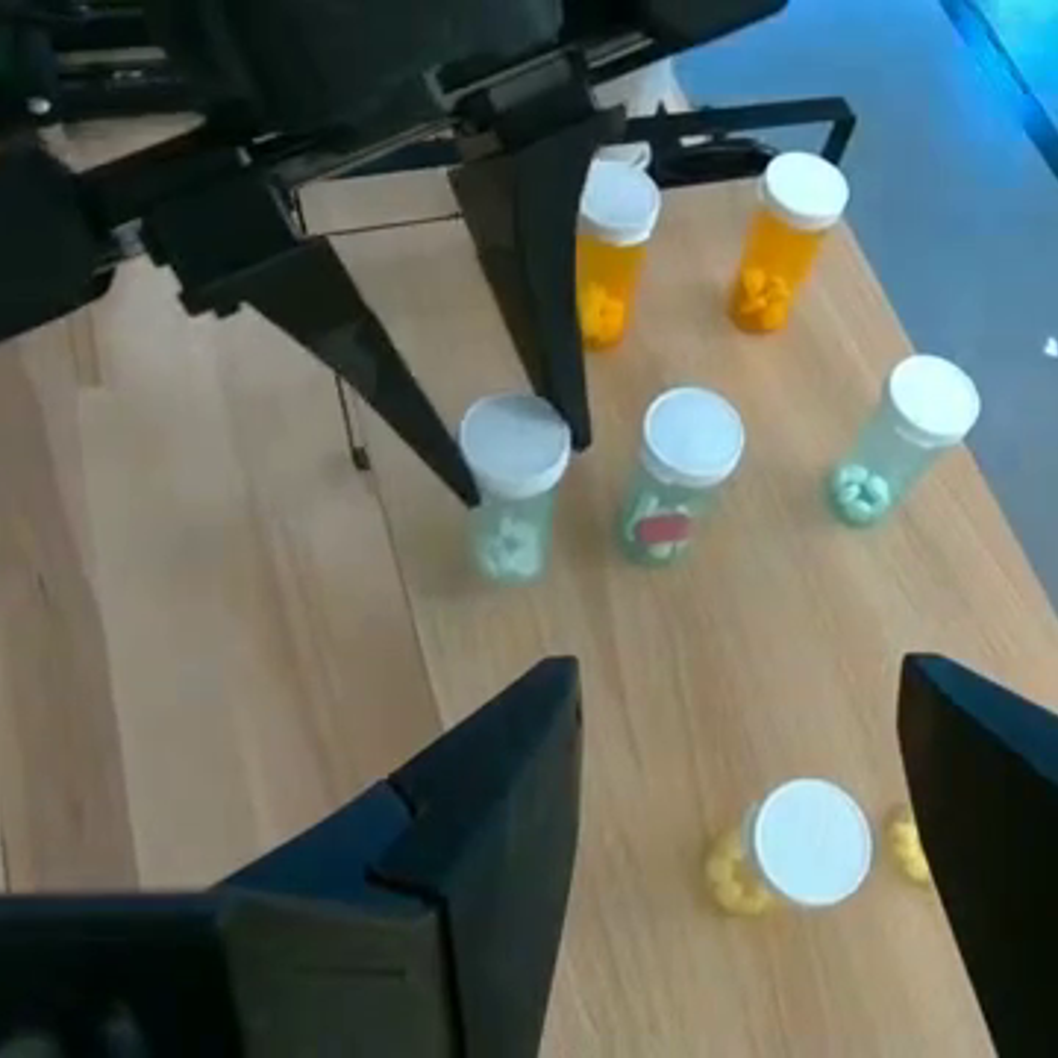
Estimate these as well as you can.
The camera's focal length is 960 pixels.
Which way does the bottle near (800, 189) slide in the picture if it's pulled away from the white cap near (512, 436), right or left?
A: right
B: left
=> A
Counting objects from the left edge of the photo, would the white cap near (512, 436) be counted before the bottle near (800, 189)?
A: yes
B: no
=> A
